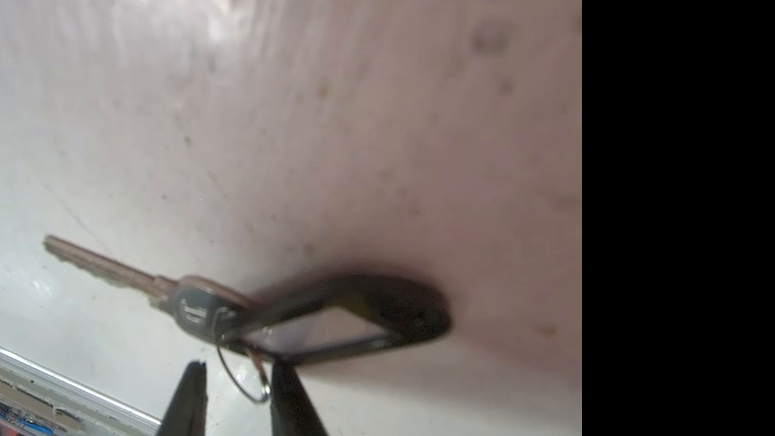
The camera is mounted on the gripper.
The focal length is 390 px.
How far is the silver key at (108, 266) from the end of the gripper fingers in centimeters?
4.2
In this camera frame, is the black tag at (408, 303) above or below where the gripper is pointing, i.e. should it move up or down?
up
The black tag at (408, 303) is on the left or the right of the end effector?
right
